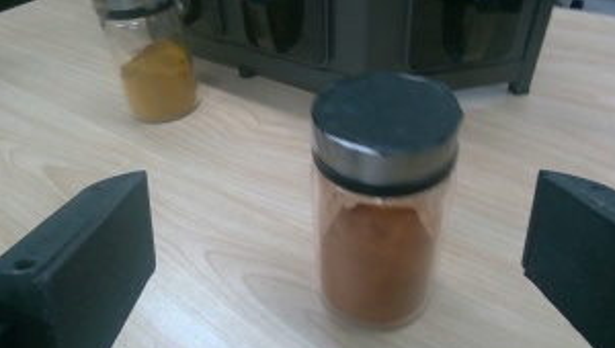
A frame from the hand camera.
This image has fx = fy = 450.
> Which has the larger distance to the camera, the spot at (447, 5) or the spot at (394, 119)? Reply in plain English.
Between the spot at (394, 119) and the spot at (447, 5), the one that lies farther from the camera is the spot at (447, 5).
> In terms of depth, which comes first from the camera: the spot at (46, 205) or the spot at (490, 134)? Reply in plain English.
Of the spot at (46, 205) and the spot at (490, 134), the camera is closer to the spot at (46, 205).
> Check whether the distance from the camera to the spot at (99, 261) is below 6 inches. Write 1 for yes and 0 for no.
1
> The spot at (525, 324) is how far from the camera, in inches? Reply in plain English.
Relative to the camera, the spot at (525, 324) sits at a depth of 9.0 inches.
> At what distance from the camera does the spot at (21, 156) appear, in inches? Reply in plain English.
The spot at (21, 156) lies at roughly 13.9 inches from the camera.
